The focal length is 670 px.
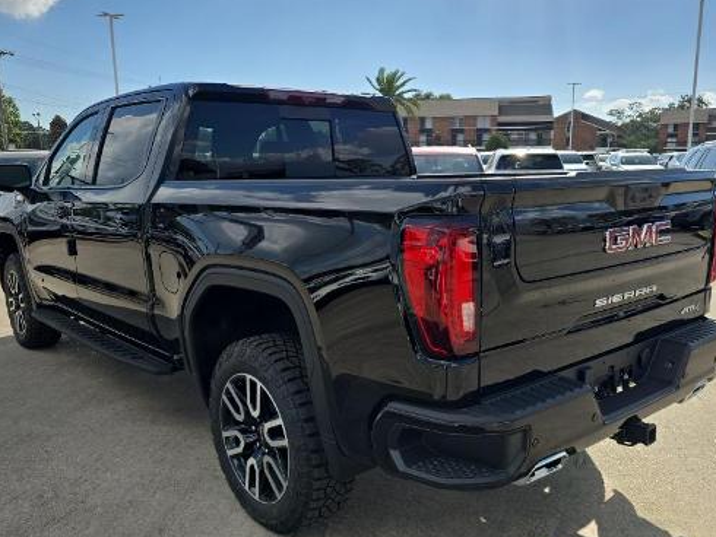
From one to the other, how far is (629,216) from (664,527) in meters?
1.34

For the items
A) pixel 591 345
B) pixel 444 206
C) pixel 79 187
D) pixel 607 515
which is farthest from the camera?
pixel 79 187

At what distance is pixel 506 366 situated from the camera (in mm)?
2103

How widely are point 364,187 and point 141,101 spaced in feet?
6.64

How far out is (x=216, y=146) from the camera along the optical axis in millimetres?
3502

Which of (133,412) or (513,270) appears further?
(133,412)

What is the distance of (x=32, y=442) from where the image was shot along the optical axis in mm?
3640

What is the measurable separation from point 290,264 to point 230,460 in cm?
105

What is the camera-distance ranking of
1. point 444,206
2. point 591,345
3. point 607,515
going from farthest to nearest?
point 607,515 → point 591,345 → point 444,206

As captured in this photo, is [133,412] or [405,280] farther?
[133,412]

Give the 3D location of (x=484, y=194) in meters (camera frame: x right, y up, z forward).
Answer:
(0.37, 0.21, 1.96)

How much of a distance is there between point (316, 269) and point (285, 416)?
0.61 m

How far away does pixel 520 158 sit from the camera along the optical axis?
13307 millimetres

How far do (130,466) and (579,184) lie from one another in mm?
2569

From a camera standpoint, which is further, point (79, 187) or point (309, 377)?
point (79, 187)

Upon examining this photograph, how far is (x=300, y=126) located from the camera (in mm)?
3812

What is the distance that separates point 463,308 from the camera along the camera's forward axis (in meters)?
1.96

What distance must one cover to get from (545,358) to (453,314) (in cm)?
47

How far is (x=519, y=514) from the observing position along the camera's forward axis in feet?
9.43

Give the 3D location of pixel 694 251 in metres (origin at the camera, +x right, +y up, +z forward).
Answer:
(1.44, 0.07, 2.87)

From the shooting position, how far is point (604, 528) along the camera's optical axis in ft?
9.03

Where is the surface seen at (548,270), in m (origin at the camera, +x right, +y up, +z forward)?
(0.62, -0.01, 2.17)

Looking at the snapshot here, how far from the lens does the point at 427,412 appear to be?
2.02 meters
